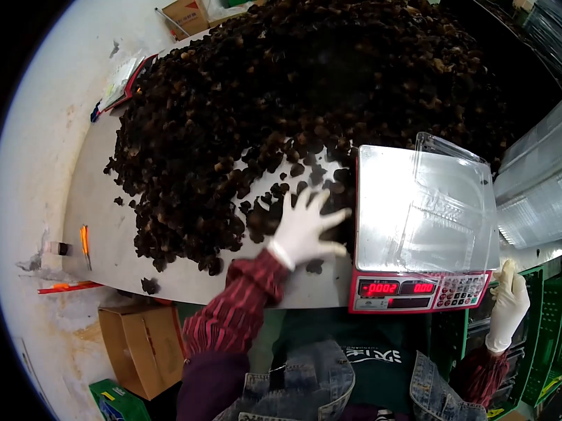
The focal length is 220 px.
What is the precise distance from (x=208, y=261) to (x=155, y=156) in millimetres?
342

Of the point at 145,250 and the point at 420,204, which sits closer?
the point at 420,204

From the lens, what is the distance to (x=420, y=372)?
185 mm

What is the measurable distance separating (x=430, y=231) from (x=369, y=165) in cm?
15.4

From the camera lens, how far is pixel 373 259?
0.30 m

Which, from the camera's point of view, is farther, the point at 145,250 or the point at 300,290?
the point at 145,250

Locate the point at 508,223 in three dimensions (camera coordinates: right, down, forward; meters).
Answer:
(0.516, 0.022, 0.286)

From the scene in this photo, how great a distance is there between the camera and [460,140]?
0.36m

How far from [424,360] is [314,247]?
26.8 centimetres

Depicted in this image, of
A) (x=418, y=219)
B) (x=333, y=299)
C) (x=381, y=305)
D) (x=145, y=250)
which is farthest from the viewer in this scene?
(x=145, y=250)

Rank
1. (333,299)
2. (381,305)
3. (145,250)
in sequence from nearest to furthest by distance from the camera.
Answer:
(381,305) → (333,299) → (145,250)

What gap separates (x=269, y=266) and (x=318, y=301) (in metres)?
0.15

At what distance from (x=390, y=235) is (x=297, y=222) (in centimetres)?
16.0

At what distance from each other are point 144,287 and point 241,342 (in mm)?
368

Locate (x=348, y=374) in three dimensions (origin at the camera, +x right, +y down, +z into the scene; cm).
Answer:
(7.5, 20.6, 20.2)

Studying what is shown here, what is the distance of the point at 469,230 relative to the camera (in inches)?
10.69

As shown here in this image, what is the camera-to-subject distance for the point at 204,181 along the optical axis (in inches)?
19.48

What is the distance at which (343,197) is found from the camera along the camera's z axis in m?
0.42

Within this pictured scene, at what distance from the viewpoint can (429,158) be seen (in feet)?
1.07

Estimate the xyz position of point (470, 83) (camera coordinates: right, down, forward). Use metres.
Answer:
(0.418, -0.318, 0.289)

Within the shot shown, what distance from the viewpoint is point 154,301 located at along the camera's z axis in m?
1.48

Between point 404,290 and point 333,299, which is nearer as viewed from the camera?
point 404,290

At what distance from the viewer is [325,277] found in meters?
0.41
